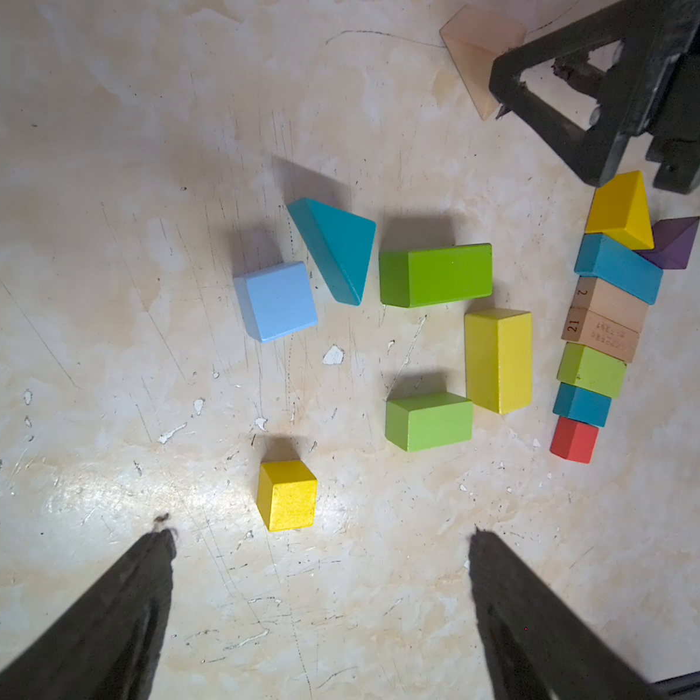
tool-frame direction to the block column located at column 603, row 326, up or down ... down
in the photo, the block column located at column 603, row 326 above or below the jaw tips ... above
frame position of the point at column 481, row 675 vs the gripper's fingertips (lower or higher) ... lower
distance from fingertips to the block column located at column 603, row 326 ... 317 mm
